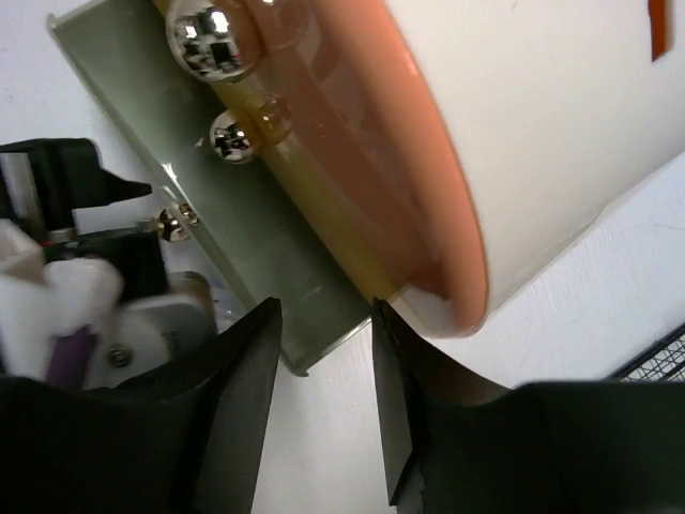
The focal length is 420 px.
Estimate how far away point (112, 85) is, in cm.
22.7
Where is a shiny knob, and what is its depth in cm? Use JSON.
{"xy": [215, 43], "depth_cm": 9.8}
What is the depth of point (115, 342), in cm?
9.7
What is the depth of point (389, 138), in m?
0.079
